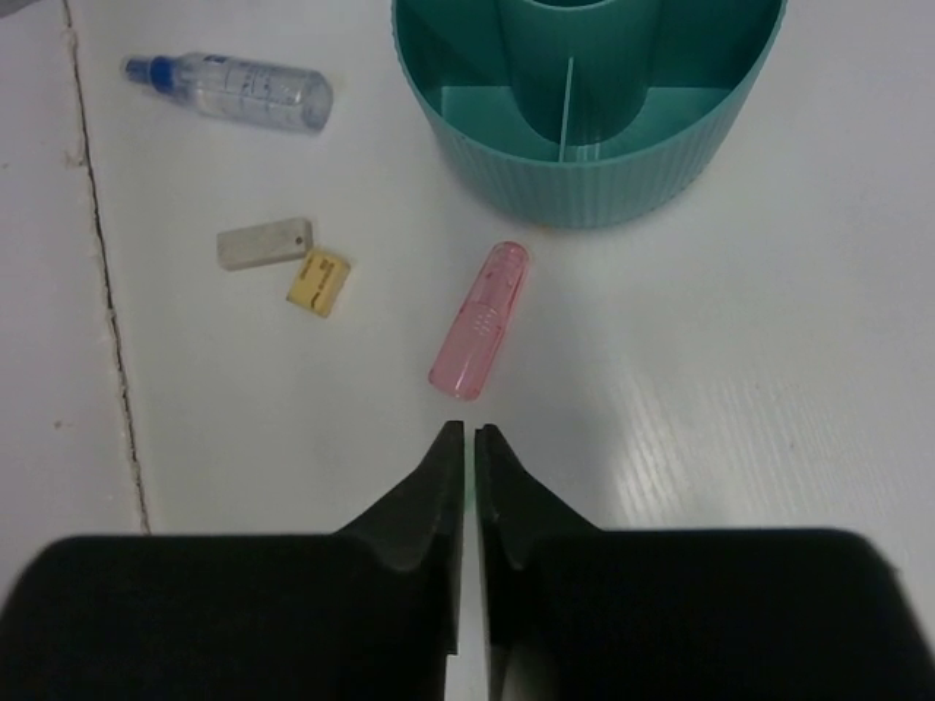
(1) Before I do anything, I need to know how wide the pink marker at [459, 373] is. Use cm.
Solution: 2.5cm
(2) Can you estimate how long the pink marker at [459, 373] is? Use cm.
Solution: 8.4cm
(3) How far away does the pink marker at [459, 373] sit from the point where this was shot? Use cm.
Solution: 28.9cm
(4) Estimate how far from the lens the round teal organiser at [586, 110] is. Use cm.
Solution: 25.0cm
